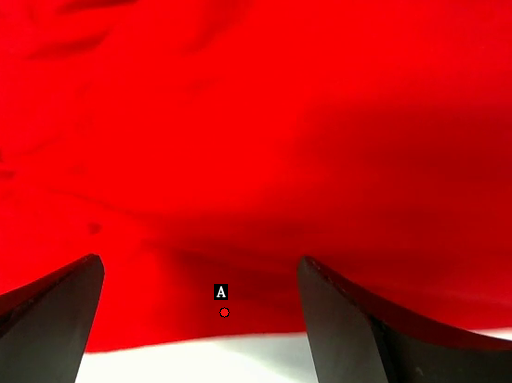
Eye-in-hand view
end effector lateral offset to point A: Right by 1 cm
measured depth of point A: 20 cm
